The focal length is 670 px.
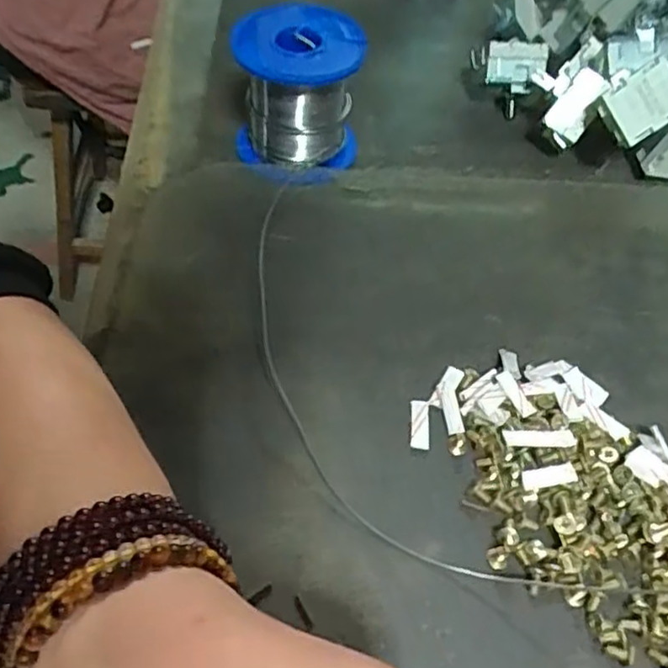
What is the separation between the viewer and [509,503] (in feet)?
0.81

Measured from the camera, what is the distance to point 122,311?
29.3cm

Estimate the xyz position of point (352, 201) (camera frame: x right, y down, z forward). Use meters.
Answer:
(0.010, -0.068, 0.340)

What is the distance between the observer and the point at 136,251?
0.32m

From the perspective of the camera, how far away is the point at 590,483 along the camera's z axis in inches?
9.92

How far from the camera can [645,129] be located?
33.8cm

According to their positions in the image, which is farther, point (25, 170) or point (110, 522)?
point (25, 170)

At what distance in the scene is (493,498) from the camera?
0.818ft

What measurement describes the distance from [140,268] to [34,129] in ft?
4.09

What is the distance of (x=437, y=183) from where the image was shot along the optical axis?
357mm

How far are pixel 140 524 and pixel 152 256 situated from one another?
18.0cm

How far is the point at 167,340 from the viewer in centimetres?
28.4

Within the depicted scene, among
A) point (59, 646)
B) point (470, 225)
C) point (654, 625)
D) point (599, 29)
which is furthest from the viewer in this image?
point (599, 29)

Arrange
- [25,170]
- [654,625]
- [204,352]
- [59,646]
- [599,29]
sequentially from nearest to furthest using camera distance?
[59,646], [654,625], [204,352], [599,29], [25,170]

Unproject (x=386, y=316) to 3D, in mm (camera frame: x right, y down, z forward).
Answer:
(24, -8, 304)

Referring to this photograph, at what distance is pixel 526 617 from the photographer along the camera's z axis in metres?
0.23

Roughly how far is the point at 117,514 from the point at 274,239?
0.616 ft

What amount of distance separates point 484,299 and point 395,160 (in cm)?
10.3

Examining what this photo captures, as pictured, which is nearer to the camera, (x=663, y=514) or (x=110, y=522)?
(x=110, y=522)

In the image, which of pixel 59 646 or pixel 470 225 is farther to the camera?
pixel 470 225

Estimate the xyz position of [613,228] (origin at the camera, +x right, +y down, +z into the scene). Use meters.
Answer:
(0.149, -0.056, 0.351)

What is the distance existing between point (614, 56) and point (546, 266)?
0.434 feet

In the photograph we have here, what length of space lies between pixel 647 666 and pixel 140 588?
0.565 feet
